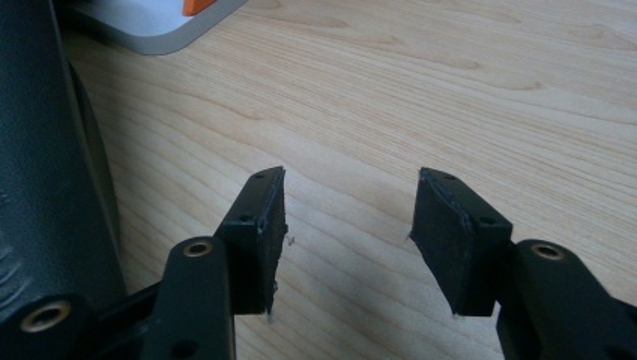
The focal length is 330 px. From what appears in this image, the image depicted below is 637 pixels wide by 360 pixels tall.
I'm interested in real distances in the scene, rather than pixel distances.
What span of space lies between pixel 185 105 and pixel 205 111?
0.01 m

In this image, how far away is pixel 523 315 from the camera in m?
0.06

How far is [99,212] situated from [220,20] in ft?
0.54

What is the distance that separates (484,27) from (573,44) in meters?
0.05

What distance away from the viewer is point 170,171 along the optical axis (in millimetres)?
146

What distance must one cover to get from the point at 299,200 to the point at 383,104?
7.1cm

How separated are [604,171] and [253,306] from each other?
0.17m

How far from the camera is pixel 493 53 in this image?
0.19m

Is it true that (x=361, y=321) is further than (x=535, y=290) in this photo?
Yes

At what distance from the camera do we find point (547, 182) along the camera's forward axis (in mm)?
144

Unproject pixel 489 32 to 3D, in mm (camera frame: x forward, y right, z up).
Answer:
(206, 108, 94)

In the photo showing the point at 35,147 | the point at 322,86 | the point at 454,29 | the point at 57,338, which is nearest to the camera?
the point at 57,338

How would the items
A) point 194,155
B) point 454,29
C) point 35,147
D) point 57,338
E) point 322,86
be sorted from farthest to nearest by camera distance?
point 454,29, point 322,86, point 194,155, point 35,147, point 57,338

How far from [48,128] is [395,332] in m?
0.13

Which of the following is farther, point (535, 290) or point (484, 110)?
point (484, 110)

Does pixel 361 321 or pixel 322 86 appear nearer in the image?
pixel 361 321

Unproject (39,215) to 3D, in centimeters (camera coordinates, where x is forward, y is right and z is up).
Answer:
(8.8, -7.6, -1.0)

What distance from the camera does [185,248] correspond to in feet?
0.22

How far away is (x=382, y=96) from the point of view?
173mm

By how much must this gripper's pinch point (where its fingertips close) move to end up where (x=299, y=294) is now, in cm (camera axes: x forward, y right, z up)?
(0.5, -1.5, -3.5)

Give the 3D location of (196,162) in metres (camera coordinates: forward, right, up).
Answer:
(0.148, -0.055, 0.008)

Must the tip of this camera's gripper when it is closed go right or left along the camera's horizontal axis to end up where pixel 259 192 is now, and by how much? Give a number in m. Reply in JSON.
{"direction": "left", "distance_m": 0.024}

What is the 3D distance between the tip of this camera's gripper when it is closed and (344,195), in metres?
0.03

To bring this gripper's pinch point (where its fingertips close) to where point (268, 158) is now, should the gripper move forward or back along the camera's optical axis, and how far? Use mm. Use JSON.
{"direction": "forward", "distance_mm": 38}

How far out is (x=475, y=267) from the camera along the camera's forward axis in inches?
2.84

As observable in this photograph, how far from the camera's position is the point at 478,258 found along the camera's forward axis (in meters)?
0.07

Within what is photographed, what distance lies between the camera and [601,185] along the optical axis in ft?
0.47
